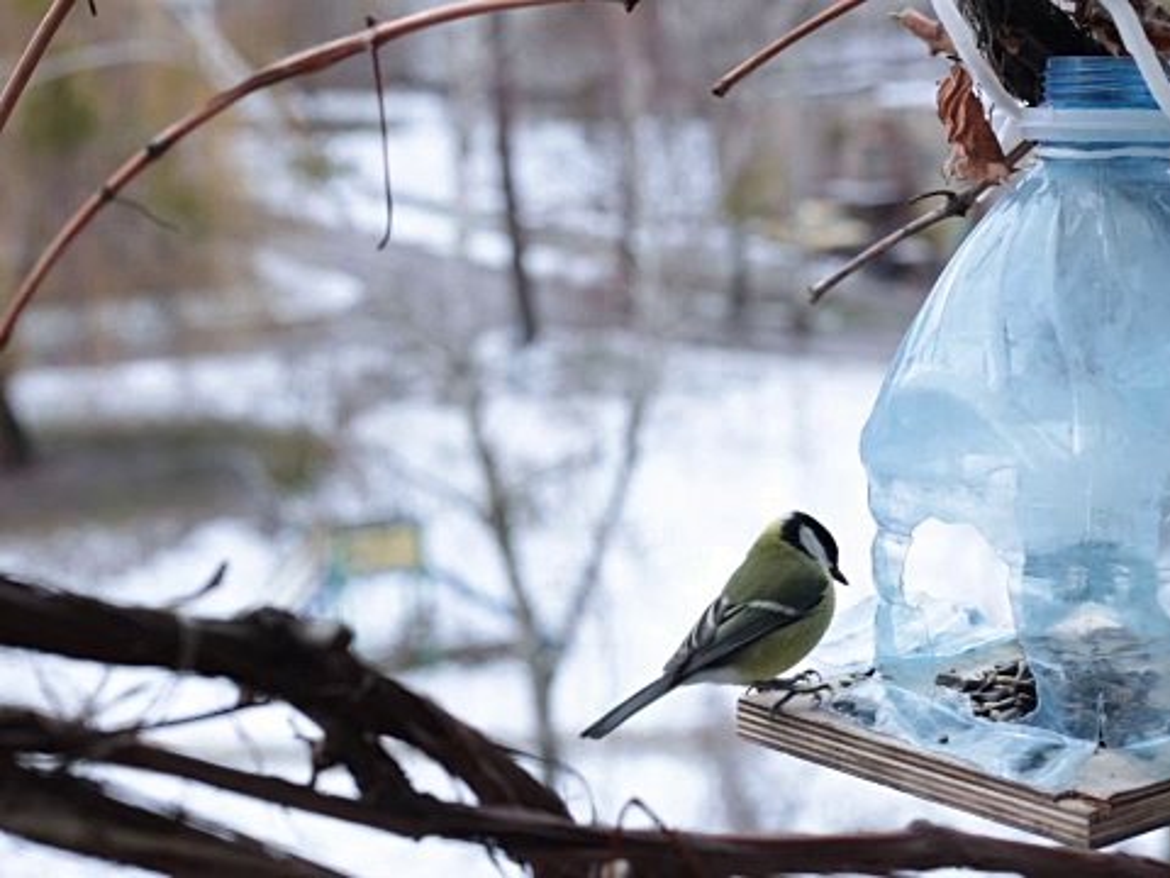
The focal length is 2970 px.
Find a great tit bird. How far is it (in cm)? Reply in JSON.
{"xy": [754, 618], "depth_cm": 119.3}
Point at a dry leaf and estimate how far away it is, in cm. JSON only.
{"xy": [968, 132], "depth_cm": 115.5}
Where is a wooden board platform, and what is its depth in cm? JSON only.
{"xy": [1098, 784], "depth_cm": 103.6}
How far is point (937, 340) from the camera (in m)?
1.185
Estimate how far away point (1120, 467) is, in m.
1.116
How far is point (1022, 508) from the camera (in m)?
1.144
